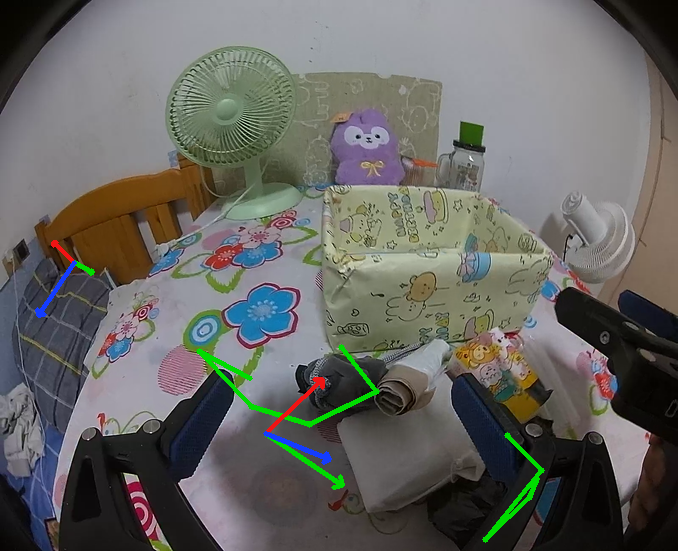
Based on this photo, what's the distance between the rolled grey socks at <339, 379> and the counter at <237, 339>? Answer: It comes to 13 cm.
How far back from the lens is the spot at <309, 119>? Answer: Depth: 49 cm.
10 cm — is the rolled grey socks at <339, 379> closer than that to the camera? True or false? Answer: False.
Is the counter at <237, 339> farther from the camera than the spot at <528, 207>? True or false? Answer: False.
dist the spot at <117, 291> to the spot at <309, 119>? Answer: I get 62 cm.
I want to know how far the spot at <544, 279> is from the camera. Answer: It's 18 cm away.
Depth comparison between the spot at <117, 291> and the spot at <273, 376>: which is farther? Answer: It would be the spot at <117, 291>.
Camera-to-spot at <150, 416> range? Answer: 16 cm from the camera.
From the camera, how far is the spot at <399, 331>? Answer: Roughly 20 cm.
